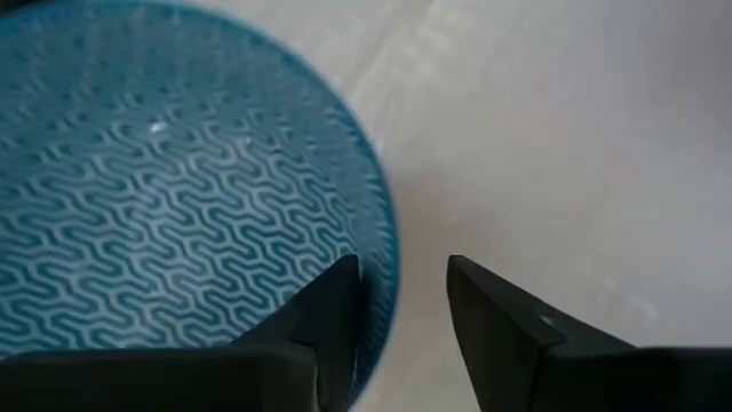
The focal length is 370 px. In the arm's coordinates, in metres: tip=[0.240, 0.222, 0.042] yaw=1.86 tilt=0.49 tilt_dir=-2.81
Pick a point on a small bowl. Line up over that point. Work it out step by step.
Small bowl: at (172, 196)
Going straight down, the gripper lands at: (403, 274)
Error right in the image ≈ -0.074 m
Error up in the image ≈ 0.025 m
Image right, in the arm's axes = (cos(yaw), sin(yaw)) = (cos(1.86), sin(1.86)) = (-0.285, 0.958)
Image up, in the arm's axes = (-sin(yaw), cos(yaw)) = (-0.958, -0.285)
Move = error right · image right + error up · image up = -0.074 · (-0.285, 0.958) + 0.025 · (-0.958, -0.285) = (-0.003, -0.078) m
Goal = tip + move = (0.240, 0.222) + (-0.003, -0.078) = (0.237, 0.144) m
Distance to move = √((-0.003)² + (-0.078)²) = 0.078 m
Lined up to begin with (within 0.02 m)? 0.078 ≥ 0.02, so no
